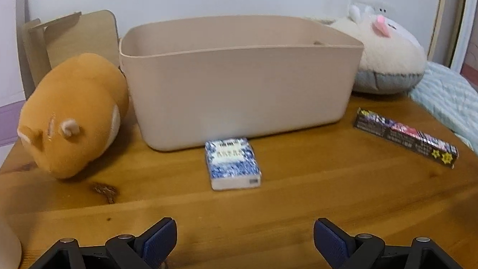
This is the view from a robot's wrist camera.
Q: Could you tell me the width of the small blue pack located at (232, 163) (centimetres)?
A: 4.8 cm, roughly.
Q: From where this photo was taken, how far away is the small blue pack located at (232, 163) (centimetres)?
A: The camera is 25.8 cm from the small blue pack located at (232, 163).
